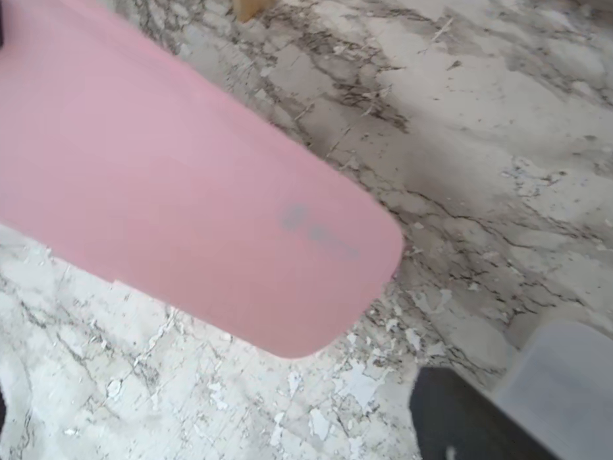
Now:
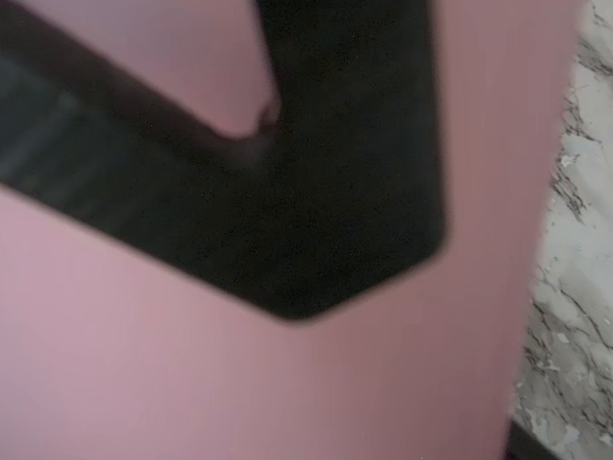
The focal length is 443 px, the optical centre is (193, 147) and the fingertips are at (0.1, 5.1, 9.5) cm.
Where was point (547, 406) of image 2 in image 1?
[421, 282]
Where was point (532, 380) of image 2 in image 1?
[405, 268]
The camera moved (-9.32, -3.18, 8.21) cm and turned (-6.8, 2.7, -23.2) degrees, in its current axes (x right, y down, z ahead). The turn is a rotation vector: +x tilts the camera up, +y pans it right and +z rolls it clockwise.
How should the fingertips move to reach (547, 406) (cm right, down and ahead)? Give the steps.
Same point in image 1: (421, 282)
Lens distortion: small
With the camera's turn undone = (421, 282) rotated by (6.8, -2.7, 23.2) degrees = (331, 295)
Disparity in x = 331 - 547 = -216 px
Pixels from centre = 331 - 193 = 138 px
Depth = (focal length × move right - pixels from centre × move ahead) / disparity = (443 × (-9.32) - 138 × 8.21) / (-216) = (-4128.76 - 1132.98) / (-216) = -5261.74 / (-216) = 24.4 cm
Right of the camera ≈ 19.5 cm
Down from the camera ≈ 13.3 cm
Offset = (right, down, depth) - fingertips = (19.5, 13.3, 24.4) - (0.1, 5.1, 9.5) = (19.4, 8.2, 14.9) cm
Between the fingers? no
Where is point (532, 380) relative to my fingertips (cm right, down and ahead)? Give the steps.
Same point in image 1: (405, 268)
Lens distortion: small
With the camera's turn undone = (405, 268) rotated by (6.8, -2.7, 23.2) degrees = (323, 278)
Disparity in x = 323 - 532 = -209 px
Pixels from centre = 323 - 193 = 130 px
Depth = (focal length × move right - pixels from centre × move ahead) / disparity = (443 × (-9.32) - 130 × 8.21) / (-209) = (-4128.76 - 1067.3) / (-209) = -5196.06 / (-209) = 24.9 cm
Right of the camera ≈ 19.1 cm
Down from the camera ≈ 12.3 cm
Offset = (right, down, depth) - fingertips = (19.1, 12.3, 24.9) - (0.1, 5.1, 9.5) = (19.0, 7.2, 15.4) cm
Between the fingers? no
